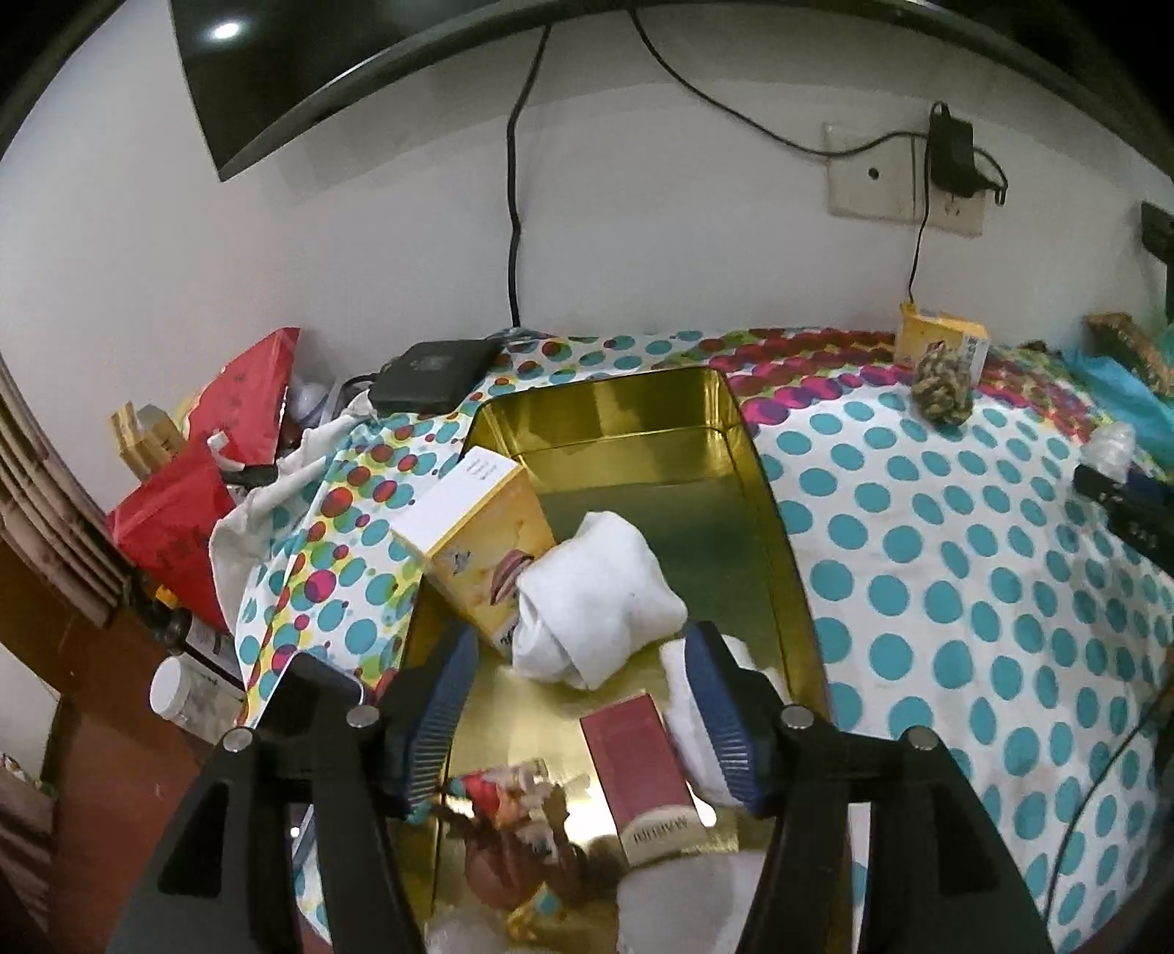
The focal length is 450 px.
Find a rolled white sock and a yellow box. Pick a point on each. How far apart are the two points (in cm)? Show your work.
Rolled white sock: pixel (602, 601), depth ≈ 16.3 cm
Yellow box: pixel (487, 543), depth ≈ 16.6 cm
Offset across the image ≈ 4.8 cm
Depth offset = 16.6 - 16.3 = 0.3 cm
Total distance = √(offset across the image² + depth offset²) = √(4.8² + 0.3²) = 4.8 cm
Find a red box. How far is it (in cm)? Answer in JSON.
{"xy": [642, 770], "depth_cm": 13.9}
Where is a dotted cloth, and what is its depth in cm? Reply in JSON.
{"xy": [954, 587], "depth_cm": 17.7}
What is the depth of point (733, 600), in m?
0.210
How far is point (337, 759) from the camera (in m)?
0.061
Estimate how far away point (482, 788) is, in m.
0.128
